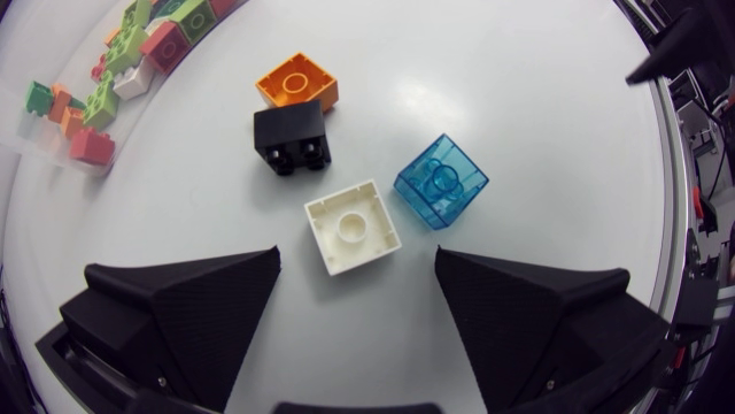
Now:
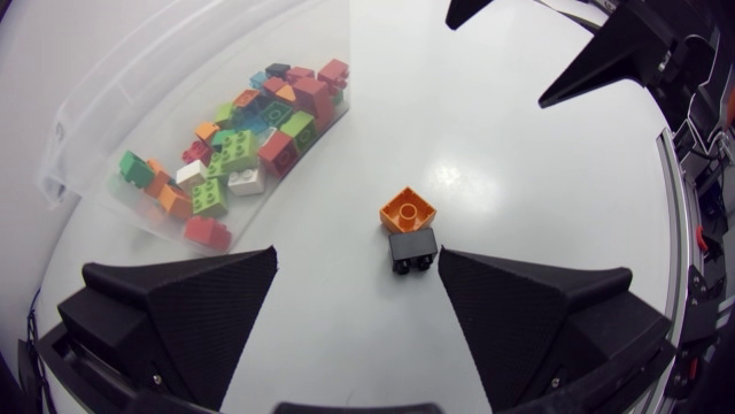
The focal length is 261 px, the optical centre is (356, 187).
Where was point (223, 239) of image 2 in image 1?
[106, 151]
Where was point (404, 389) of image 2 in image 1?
[294, 347]
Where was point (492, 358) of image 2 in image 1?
on the gripper
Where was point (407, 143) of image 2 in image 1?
[320, 16]
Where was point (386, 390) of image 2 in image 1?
[270, 346]
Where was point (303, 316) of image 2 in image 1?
[172, 237]
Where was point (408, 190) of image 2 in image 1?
[299, 56]
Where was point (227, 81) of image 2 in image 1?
out of view
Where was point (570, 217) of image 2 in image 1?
[547, 122]
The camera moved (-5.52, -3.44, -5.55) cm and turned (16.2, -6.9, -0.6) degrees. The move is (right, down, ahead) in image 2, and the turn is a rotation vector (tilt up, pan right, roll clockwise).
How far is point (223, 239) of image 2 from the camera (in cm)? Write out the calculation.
Same point in image 1: (106, 151)
Lens distortion: too large to triangulate
Depth by eye ~ 20.0 cm
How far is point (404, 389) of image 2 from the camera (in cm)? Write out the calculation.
Same point in image 1: (294, 347)
Lens distortion: too large to triangulate
Depth by eye ~ 14.4 cm
